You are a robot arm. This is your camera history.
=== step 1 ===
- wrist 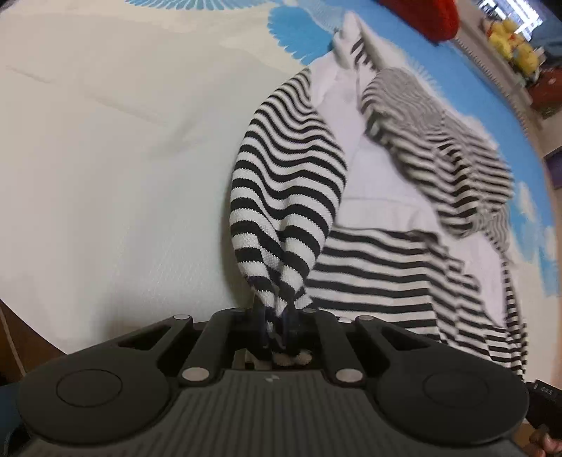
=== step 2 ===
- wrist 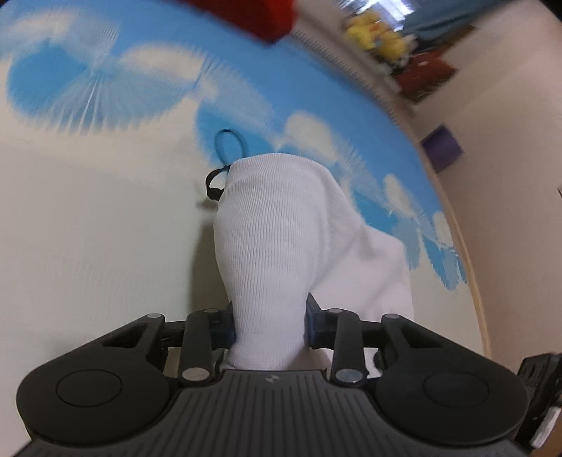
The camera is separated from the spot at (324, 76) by 767 millimetres.
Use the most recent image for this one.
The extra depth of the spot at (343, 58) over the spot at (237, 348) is 945 millimetres.
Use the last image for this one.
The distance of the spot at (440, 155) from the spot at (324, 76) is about 848 millimetres.
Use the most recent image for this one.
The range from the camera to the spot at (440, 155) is 1173 millimetres.
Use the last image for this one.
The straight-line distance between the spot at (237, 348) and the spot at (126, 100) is 312 millimetres.
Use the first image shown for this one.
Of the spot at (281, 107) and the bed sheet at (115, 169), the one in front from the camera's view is the bed sheet at (115, 169).
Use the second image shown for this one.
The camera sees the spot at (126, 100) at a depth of 254 millimetres.
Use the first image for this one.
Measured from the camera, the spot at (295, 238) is 173 millimetres away.
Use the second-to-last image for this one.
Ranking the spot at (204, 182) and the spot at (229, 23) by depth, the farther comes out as the spot at (229, 23).
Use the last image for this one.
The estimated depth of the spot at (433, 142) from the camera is 1165 millimetres.
